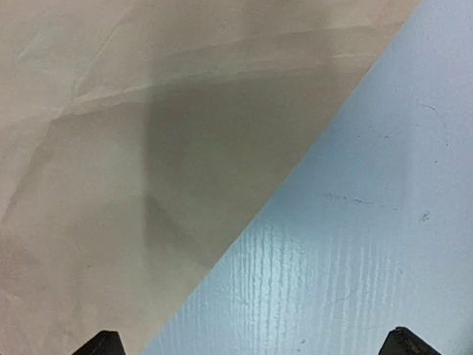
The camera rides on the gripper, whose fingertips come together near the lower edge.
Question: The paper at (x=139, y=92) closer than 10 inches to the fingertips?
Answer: yes

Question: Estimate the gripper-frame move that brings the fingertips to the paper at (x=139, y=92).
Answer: left 2.6 inches, up 2.1 inches and forward 4.7 inches

